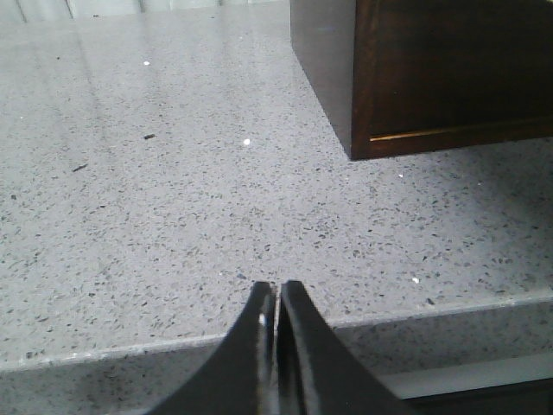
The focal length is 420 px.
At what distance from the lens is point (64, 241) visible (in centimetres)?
22.2

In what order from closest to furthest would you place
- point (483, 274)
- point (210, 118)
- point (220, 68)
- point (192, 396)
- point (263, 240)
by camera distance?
point (192, 396) < point (483, 274) < point (263, 240) < point (210, 118) < point (220, 68)

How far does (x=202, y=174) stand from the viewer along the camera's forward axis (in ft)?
0.88

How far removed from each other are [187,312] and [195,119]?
193mm

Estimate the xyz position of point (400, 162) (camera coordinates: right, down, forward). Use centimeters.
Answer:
(7.5, -1.7, 26.0)

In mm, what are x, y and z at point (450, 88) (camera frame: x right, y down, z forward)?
(99, -58, 244)

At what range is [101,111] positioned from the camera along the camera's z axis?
0.36 m

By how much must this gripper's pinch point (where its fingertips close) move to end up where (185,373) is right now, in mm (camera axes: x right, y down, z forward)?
(-36, 40, 55)

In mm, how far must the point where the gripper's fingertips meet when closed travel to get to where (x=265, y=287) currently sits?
13

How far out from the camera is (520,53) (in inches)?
9.30

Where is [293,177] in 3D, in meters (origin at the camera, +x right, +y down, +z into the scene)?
(0.010, -0.008, 0.255)

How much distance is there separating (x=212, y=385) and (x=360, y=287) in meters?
0.12

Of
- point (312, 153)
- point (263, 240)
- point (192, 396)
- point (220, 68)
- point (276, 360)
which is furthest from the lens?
point (220, 68)

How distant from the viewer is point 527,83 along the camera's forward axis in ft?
0.81

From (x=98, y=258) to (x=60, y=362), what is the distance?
0.185ft

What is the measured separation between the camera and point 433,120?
0.839ft

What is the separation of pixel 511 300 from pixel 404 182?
0.291ft

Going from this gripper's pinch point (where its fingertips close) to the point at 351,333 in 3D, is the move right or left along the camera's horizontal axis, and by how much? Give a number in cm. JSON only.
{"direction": "right", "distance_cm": 3.0}

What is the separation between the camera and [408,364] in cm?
18.0

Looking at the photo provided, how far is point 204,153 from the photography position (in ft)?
0.95

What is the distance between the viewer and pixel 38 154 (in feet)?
1.01

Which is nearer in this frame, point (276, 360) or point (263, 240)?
point (276, 360)

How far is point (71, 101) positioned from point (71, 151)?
0.11m

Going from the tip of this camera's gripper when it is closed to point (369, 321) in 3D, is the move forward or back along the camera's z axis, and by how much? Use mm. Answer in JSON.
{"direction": "forward", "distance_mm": 51}

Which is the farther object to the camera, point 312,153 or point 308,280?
point 312,153

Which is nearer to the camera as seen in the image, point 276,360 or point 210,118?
point 276,360

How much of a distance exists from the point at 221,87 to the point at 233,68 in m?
0.05
